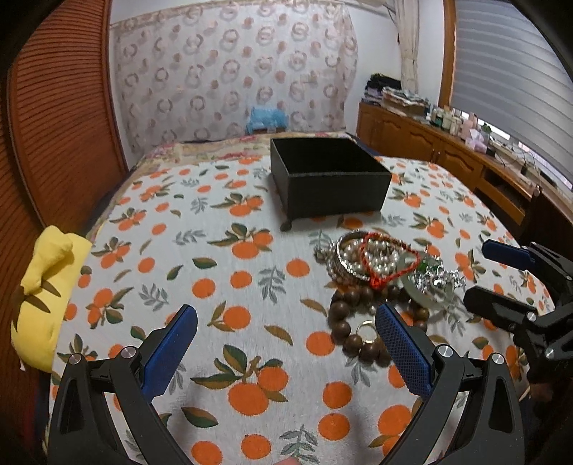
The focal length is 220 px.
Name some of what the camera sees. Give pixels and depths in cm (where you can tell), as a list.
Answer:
- wooden cabinet (430, 150): 123.1 cm
- brown wooden bead bracelet (342, 322)
- gold ring (365, 328)
- red cord bracelet (389, 258)
- orange-print cover (222, 258): 20.9 cm
- yellow cloth (46, 286)

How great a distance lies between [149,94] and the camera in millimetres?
1377

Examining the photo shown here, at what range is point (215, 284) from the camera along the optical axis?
187 mm

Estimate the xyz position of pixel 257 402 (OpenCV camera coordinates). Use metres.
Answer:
(-0.019, 0.106, 0.118)

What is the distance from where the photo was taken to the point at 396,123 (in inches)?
58.82

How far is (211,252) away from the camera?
0.214 metres

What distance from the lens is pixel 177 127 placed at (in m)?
1.694

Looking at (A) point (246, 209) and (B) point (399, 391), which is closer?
(B) point (399, 391)

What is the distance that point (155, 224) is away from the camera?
245mm

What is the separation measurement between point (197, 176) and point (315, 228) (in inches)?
8.62

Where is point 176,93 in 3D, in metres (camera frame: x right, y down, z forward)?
(-0.999, -1.362, 1.467)

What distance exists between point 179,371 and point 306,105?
2.247m

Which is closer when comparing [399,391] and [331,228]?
[399,391]

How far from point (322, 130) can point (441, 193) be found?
6.504 ft

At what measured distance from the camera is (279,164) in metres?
0.252

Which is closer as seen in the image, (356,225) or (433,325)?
(433,325)

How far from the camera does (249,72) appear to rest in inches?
60.21

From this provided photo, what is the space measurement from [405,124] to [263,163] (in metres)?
1.670
